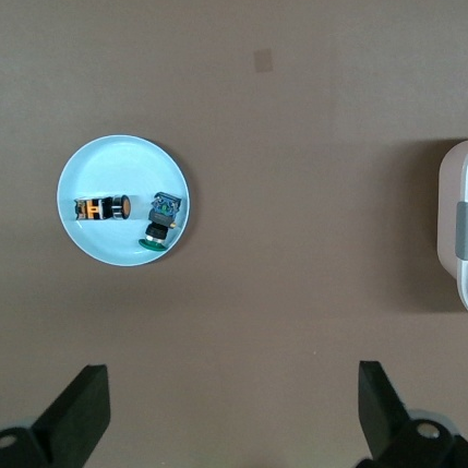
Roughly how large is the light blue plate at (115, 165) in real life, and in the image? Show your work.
Actual size ≈ 18.5 cm
Edge pixels: (57, 200), (189, 200)
Apparent size = 189 - 57 = 132 px
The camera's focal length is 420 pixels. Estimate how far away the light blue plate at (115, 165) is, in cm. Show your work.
Distance from the camera = focal length * actual size / apparent size = 420 * 18.5 / 132 = 58.9 cm
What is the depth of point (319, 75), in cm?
57.7
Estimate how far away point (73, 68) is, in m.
0.577
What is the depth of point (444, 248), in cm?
55.8
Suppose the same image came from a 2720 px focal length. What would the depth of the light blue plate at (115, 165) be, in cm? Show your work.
Distance from the camera = focal length * actual size / apparent size = 2720 * 18.5 / 132 = 381.2 cm
